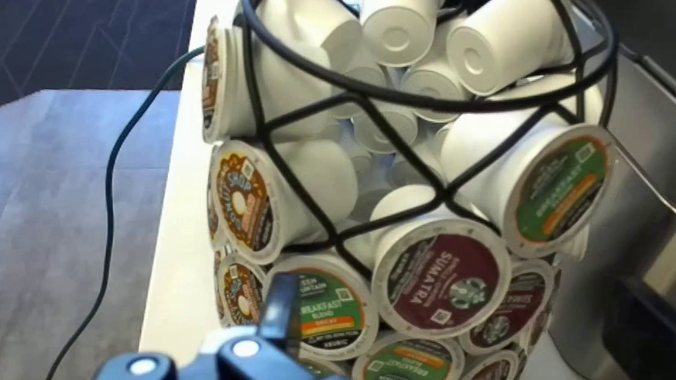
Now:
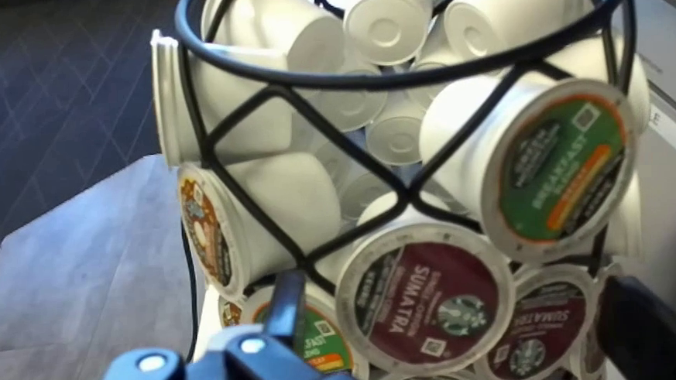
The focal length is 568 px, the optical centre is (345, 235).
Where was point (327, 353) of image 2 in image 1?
[340, 315]
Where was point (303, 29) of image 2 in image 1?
[335, 28]
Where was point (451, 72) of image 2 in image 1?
[495, 105]
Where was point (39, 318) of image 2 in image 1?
out of view
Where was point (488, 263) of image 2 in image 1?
[496, 255]
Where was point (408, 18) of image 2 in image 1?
[419, 31]
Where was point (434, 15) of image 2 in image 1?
[436, 28]
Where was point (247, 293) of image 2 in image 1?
[280, 259]
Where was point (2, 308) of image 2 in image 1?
out of view
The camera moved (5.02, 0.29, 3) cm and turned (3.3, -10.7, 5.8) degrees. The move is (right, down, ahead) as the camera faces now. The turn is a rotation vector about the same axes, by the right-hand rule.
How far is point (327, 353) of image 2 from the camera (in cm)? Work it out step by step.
Match in image 1: (340, 315)
Lens distortion: small
With the camera's turn undone = (340, 315) rotated by (-3.3, 10.7, -5.8) degrees = (458, 345)
Disparity in x = 458 - 327 = 131 px
Pixels from centre = 458 - 345 = 113 px
Depth = (focal length * move right - pixels from centre * move ahead) / disparity = (568 * 5.02 - 113 * 3) / 131 = (2851.36 - 339) / 131 = 2512.36 / 131 = 19.2 cm
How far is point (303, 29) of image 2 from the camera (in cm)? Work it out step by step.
Match in image 1: (335, 28)
Lens distortion: small
With the camera's turn undone = (335, 28) rotated by (-3.3, 10.7, -5.8) degrees = (422, 59)
Disparity in x = 422 - 303 = 119 px
Pixels from centre = 422 - 345 = 77 px
Depth = (focal length * move right - pixels from centre * move ahead) / disparity = (568 * 5.02 - 77 * 3) / 119 = (2851.36 - 231) / 119 = 2620.36 / 119 = 22.0 cm
